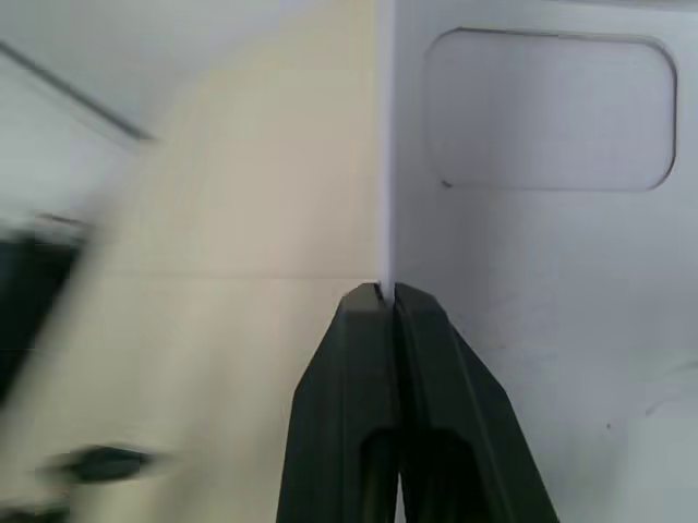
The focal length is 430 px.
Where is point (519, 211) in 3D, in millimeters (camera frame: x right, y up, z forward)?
(48, 13, 117)

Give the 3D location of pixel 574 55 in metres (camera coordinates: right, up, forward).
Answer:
(0.067, 0.060, 0.123)

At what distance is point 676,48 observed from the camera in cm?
12.6

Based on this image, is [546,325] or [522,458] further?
[546,325]

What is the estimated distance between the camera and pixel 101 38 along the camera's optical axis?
32.45 inches

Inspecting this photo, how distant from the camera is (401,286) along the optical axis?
8.6 centimetres

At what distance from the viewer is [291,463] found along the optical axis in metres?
0.058

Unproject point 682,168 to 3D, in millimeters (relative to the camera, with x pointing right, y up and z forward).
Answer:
(100, 28, 126)

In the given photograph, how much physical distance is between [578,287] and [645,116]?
2.26 inches

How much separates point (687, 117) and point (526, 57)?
5.3 centimetres

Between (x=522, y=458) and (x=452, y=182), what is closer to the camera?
(x=522, y=458)

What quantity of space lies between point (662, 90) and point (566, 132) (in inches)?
1.41

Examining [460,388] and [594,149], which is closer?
[460,388]

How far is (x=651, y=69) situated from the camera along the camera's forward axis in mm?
127

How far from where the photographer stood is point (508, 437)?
0.197ft

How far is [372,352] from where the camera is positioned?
6.9 centimetres

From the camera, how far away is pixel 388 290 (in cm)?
8.8

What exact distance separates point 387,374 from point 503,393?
0.059ft

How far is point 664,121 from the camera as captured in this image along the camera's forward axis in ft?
0.418

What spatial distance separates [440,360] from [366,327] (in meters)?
0.014
